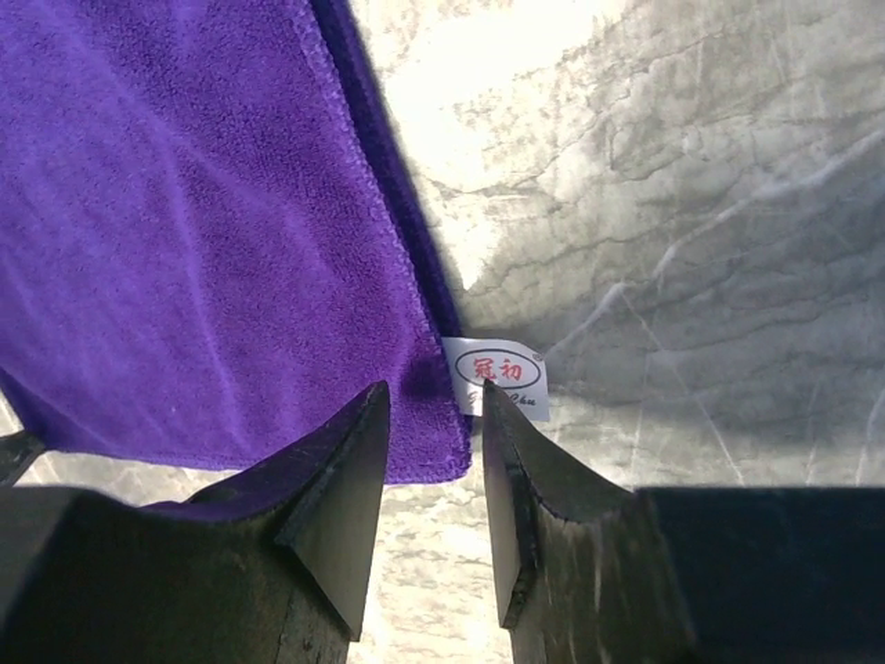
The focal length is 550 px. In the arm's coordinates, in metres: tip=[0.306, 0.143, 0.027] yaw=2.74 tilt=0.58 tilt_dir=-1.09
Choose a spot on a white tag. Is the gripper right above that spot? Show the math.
White tag: pixel (512, 365)
Where the gripper would land: (448, 380)
Error right in the picture ≈ 0.016 m
Error up in the picture ≈ 0.006 m
Picture right, in the arm's axes = (cos(yaw), sin(yaw)) = (cos(2.74), sin(2.74)) = (-0.920, 0.391)
Picture up, in the arm's axes = (-sin(yaw), cos(yaw)) = (-0.391, -0.920)
Move = error right × picture right + error up × picture up = 0.016 × (-0.920, 0.391) + 0.006 × (-0.391, -0.920) = (-0.017, 0.001) m
Goal = tip + move = (0.306, 0.143) + (-0.017, 0.001) = (0.289, 0.144) m
Length of the move = √((-0.017)² + 0.001²) = 0.017 m
Lined up (within 0.02 m)? 0.017 < 0.02, so yes
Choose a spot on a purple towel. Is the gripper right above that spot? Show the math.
Purple towel: pixel (219, 266)
Where the gripper would land: (448, 380)
Error right in the picture ≈ -0.082 m
Error up in the picture ≈ 0.022 m
Picture right, in the arm's axes = (cos(yaw), sin(yaw)) = (cos(2.74), sin(2.74)) = (-0.920, 0.391)
Picture up, in the arm's axes = (-sin(yaw), cos(yaw)) = (-0.391, -0.920)
Move = error right × picture right + error up × picture up = -0.082 × (-0.920, 0.391) + 0.022 × (-0.391, -0.920) = (0.067, -0.052) m
Goal = tip + move = (0.306, 0.143) + (0.067, -0.052) = (0.373, 0.091) m
Length of the move = √(0.067² + (-0.052)²) = 0.085 m
Lined up (within 0.02 m)? 0.085 ≥ 0.02, so no
